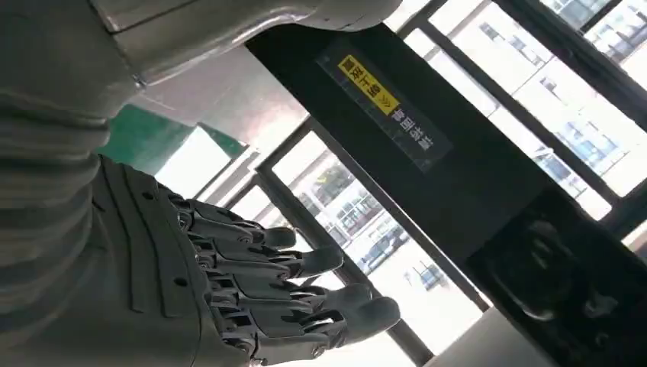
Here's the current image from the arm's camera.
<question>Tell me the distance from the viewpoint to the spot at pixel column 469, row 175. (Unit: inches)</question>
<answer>15.5 inches</answer>
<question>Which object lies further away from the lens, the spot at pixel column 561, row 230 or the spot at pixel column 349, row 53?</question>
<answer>The spot at pixel column 349, row 53</answer>
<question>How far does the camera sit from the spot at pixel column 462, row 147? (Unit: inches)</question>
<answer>15.6 inches</answer>
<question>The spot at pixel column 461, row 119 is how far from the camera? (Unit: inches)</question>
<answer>15.7 inches</answer>
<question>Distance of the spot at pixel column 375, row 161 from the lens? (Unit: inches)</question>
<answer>16.5 inches</answer>
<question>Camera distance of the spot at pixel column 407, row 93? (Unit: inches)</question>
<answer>16.4 inches</answer>
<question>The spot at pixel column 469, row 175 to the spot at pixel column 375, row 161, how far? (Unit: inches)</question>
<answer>4.4 inches</answer>
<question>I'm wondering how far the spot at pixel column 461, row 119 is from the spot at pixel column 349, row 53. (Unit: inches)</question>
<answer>6.6 inches</answer>
